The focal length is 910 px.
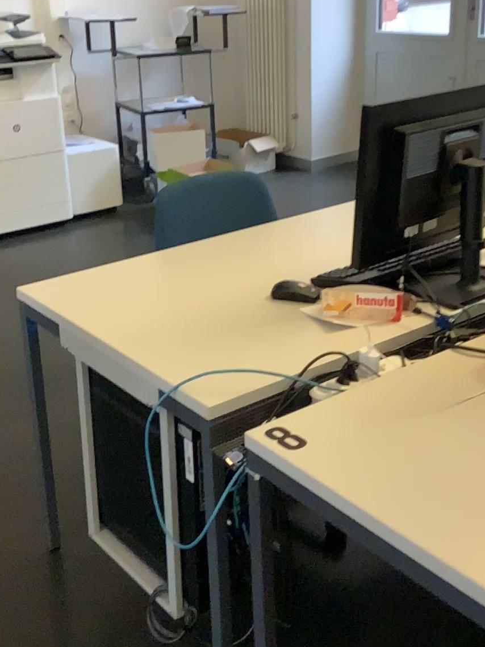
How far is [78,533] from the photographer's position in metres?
2.35

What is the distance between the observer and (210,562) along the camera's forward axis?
1.91m

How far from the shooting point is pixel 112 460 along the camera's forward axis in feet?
6.73

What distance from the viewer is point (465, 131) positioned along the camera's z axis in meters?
2.00

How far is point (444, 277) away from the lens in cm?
209

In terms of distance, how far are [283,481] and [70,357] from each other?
72 cm

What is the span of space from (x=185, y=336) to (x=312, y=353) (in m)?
0.27

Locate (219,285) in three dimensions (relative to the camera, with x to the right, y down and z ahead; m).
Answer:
(-0.05, -0.09, 2.13)

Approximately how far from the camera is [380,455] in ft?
4.70

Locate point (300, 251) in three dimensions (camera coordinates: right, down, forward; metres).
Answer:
(0.15, -0.19, 2.34)

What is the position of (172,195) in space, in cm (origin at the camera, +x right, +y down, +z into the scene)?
(-20, -37, 259)

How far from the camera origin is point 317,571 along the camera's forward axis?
2309mm

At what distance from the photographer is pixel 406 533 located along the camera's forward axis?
1257 millimetres

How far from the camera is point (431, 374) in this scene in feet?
5.52
